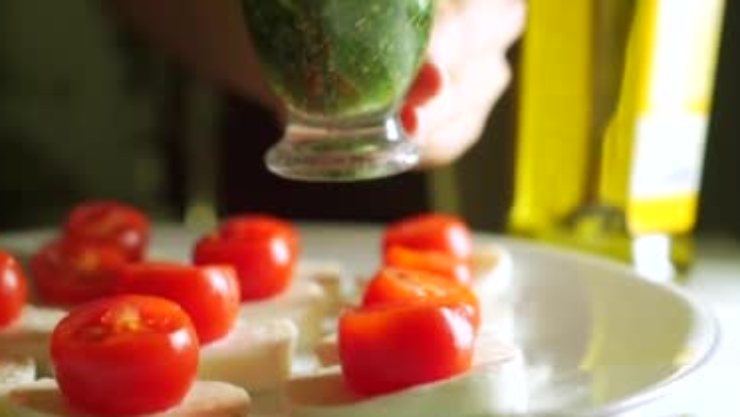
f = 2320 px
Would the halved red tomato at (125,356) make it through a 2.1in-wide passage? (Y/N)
Y
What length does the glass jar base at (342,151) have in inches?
1.3in
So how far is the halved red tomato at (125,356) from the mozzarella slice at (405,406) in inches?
2.2in
